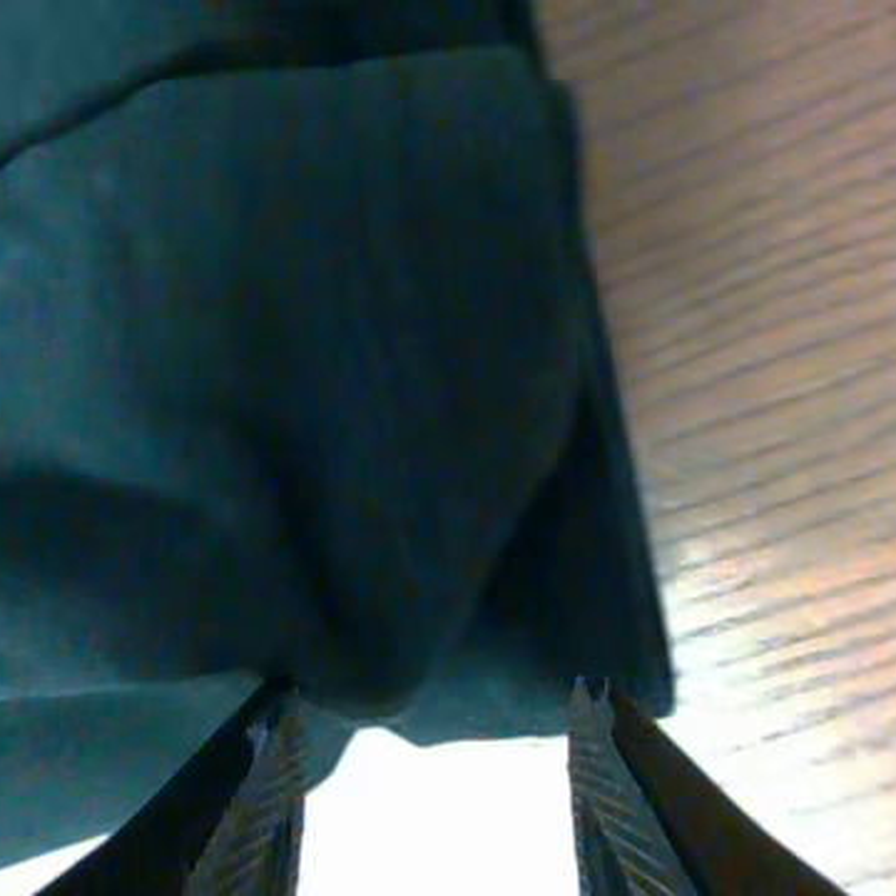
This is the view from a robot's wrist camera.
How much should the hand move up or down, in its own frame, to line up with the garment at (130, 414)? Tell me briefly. You'd move 1.2 inches up.
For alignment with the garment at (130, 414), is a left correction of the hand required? yep
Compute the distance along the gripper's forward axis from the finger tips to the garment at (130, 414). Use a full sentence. The along-axis distance from the fingertips to the garment at (130, 414) works out to 1.1 inches.
